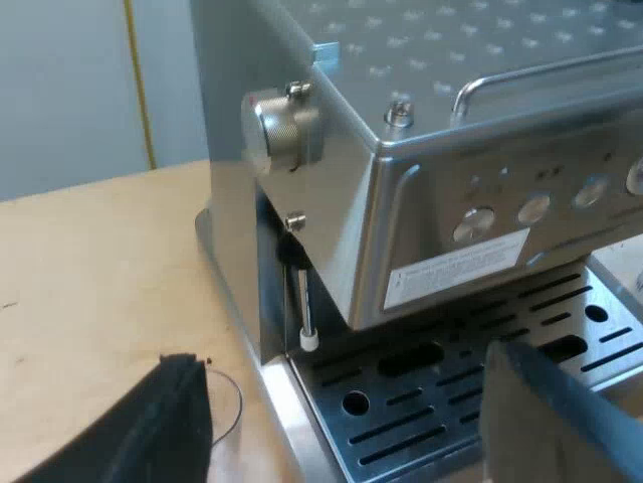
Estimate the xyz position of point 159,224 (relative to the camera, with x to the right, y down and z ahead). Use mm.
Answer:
(-176, -33, 631)

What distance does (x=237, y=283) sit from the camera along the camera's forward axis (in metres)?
0.467

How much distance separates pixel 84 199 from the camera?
650 mm

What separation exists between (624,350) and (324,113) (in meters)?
0.368

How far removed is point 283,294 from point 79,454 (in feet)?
1.077

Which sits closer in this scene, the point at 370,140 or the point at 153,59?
the point at 370,140

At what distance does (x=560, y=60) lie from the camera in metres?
0.226

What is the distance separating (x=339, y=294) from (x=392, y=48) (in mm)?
104

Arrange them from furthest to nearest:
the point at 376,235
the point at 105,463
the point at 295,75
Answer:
the point at 295,75, the point at 376,235, the point at 105,463

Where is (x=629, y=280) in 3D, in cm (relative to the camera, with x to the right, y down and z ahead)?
(30.0, 2.3, 61.6)

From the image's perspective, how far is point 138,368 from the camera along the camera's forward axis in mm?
511

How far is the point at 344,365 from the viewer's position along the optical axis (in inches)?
18.01

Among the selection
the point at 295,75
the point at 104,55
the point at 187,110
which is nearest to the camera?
the point at 295,75

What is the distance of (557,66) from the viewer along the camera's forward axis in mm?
223

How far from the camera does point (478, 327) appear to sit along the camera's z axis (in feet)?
1.612

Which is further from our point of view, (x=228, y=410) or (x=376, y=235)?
(x=228, y=410)

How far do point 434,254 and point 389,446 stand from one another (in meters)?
0.212

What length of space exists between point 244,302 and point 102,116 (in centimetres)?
47.3

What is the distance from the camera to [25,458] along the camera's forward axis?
1.485 ft

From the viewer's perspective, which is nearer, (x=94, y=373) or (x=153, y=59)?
(x=94, y=373)

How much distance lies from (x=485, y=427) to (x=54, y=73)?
0.769 metres

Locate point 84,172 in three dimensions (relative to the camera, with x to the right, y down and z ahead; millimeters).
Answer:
(-337, -116, 843)

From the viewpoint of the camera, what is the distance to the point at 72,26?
0.725 m
